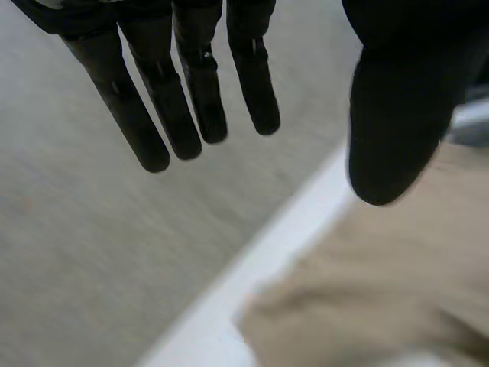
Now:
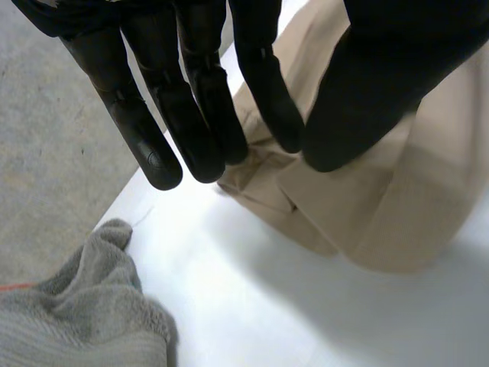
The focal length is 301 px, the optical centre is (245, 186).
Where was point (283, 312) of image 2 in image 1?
out of view
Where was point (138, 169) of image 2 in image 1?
[193, 315]
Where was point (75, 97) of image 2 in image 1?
[156, 248]
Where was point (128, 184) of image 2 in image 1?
[182, 330]
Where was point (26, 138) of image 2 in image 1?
[111, 280]
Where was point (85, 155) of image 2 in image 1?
[152, 298]
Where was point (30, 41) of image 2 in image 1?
[136, 205]
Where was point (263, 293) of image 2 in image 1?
out of view
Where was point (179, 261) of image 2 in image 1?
out of view
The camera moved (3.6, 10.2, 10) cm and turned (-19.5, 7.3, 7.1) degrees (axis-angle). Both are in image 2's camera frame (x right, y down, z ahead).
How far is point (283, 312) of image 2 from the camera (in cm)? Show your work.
Match in image 1: out of view, so can't triangulate
Depth ≈ 15.9 cm
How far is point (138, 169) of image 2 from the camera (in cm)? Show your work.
Match in image 1: (193, 315)
Lens distortion: small
Corrected for the turn = (193, 315) rotated by (19.5, -7.3, -7.1) degrees = (168, 215)
Disparity in y = 215 - 169 = 46 px
Pixels from centre = 215 - 186 = 29 px
Depth = (focal length · move down - pixels from centre · move ahead) / disparity = (301 · 10.2 - 29 · 10) / 46 = (3070.2 - 290) / 46 = 2780.2 / 46 = 60.4 cm
